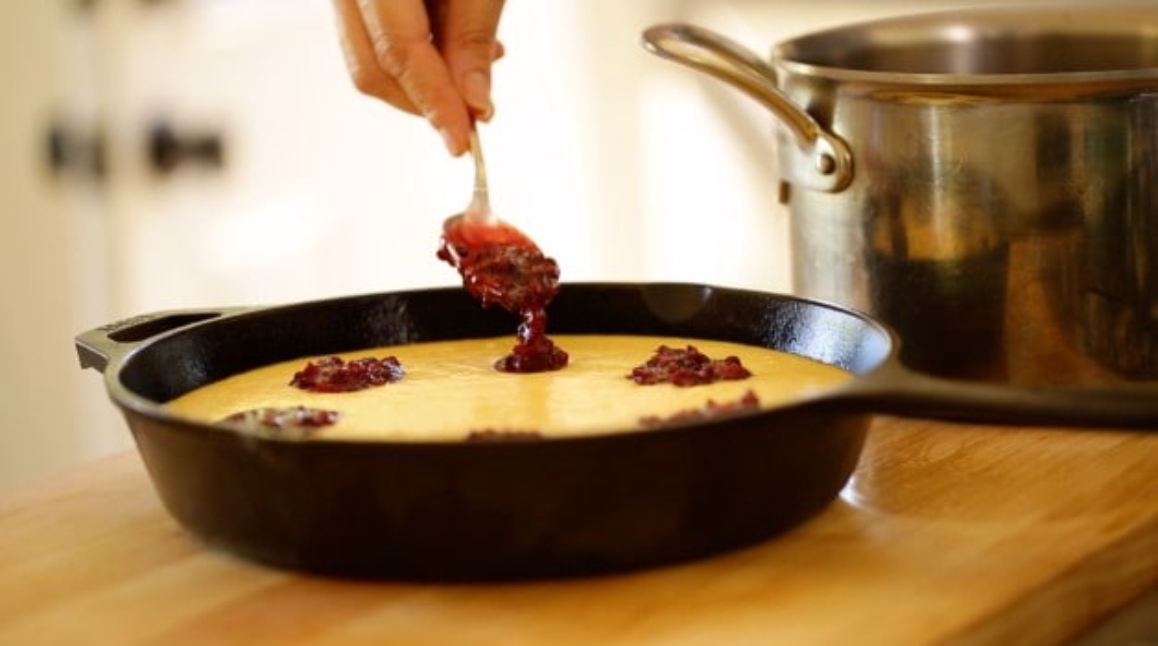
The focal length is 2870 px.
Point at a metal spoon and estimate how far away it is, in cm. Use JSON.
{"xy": [478, 218], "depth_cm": 105.3}
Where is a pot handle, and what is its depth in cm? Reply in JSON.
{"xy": [760, 85], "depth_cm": 101.8}
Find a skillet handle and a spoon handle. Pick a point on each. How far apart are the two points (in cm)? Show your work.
Skillet handle: pixel (137, 334), depth: about 99.1 cm
Spoon handle: pixel (478, 181), depth: about 105.6 cm
Gap across the image: about 12.8 cm
Depth gap = 105.6 - 99.1 = 6.5 cm
Distance = sqrt(gap across the image^2 + depth gap^2) = sqrt(12.8^2 + 6.5^2) = 14.4 cm
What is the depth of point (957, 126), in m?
0.998
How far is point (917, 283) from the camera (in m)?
1.025
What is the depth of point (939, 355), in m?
1.025
